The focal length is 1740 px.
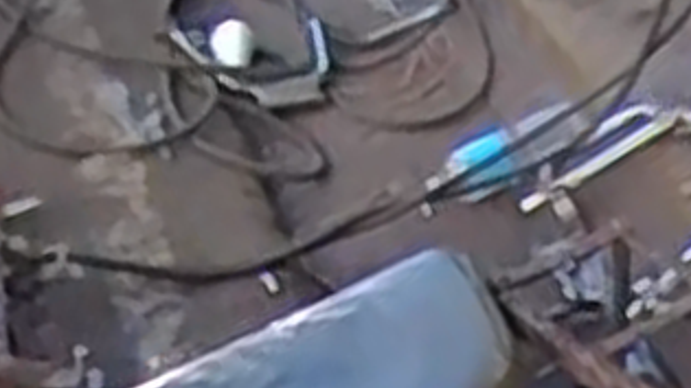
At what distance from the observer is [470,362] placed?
1.931 metres

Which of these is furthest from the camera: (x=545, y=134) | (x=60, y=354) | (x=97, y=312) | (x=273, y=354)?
(x=545, y=134)

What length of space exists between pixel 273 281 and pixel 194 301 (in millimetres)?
109

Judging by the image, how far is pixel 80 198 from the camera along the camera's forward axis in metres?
2.498

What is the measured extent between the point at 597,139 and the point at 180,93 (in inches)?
27.22

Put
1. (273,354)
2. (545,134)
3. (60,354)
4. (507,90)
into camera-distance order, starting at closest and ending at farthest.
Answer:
(60,354), (273,354), (545,134), (507,90)

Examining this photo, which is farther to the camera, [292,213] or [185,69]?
[185,69]

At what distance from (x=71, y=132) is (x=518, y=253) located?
69.8 centimetres

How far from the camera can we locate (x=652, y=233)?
2.258 metres

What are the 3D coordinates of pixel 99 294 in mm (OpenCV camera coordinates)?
(-319, 132, 2322)

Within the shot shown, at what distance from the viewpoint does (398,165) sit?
276.4 cm

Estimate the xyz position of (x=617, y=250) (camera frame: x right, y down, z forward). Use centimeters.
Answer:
(35.3, 7.4, 224.0)

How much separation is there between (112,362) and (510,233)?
61.7 centimetres

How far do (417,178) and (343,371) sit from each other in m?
0.717

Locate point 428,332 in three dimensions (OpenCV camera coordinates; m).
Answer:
(0.094, 0.157, 1.976)

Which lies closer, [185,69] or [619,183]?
[619,183]

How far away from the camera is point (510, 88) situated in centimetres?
287.7

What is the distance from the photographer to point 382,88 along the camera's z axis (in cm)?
294.7

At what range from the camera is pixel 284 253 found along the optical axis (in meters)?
2.513

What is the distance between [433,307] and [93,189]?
727 millimetres

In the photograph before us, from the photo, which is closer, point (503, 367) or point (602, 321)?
point (503, 367)

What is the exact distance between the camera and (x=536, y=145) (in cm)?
257.1

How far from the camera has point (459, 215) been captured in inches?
98.87
